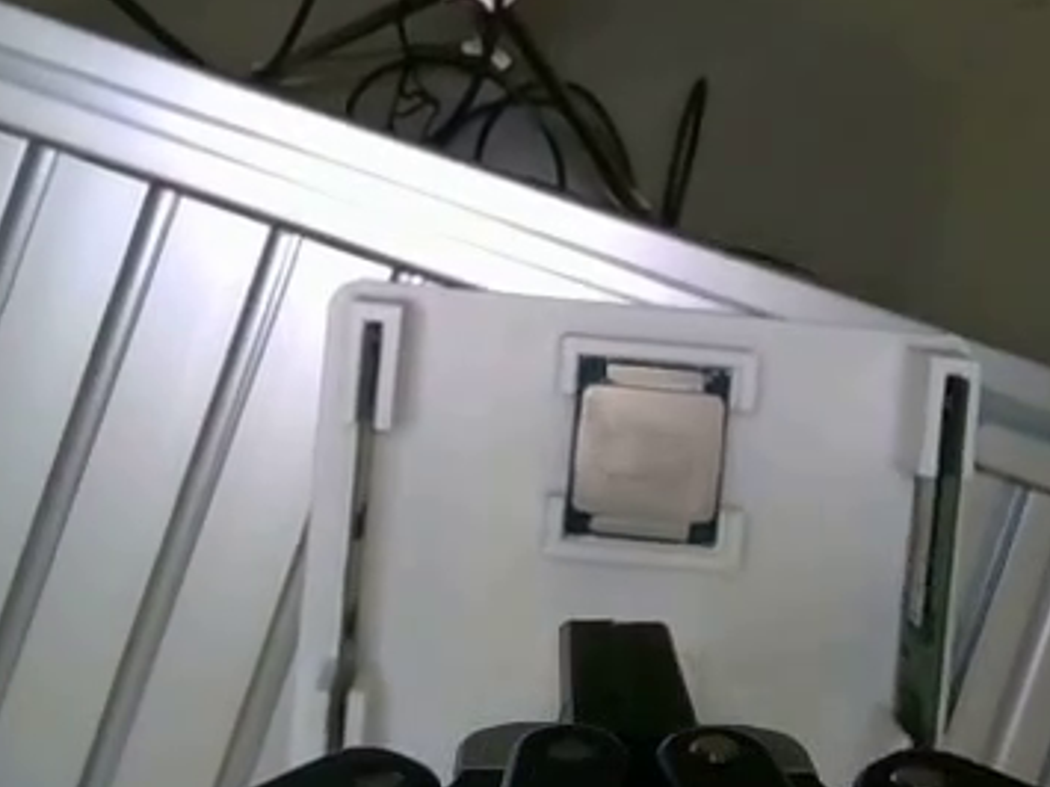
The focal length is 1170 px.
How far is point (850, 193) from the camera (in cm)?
122.4
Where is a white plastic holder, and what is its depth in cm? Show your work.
Position in the image: (448, 566)
Edges: (311, 520), (954, 576)
Apparent size = sqrt((954 - 311)**2 + (576 - 520)**2) = 645 px
Actual size ~ 18.8 cm
Distance from the camera = focal length * actual size / apparent size = 1170 * 18.8 / 645 = 34.1 cm
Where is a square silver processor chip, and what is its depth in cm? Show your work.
Position in the image: (649, 442)
Edges: (640, 538), (657, 367)
Apparent size = sqrt((657 - 640)**2 + (538 - 367)**2) = 172 px
Actual size ~ 5.0 cm
Distance from the camera = focal length * actual size / apparent size = 1170 * 5.0 / 172 = 34.0 cm
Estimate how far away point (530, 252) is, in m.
0.360
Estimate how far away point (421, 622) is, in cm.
34.8
